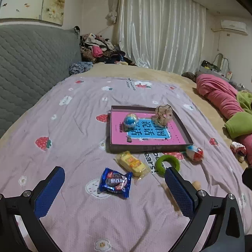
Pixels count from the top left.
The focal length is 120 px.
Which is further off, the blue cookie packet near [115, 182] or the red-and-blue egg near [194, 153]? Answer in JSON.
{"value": "red-and-blue egg"}
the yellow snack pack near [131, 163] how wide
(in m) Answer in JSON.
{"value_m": 0.045}
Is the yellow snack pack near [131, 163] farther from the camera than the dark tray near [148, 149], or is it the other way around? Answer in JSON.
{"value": "dark tray"}
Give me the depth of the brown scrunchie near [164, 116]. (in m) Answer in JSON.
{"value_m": 0.477}
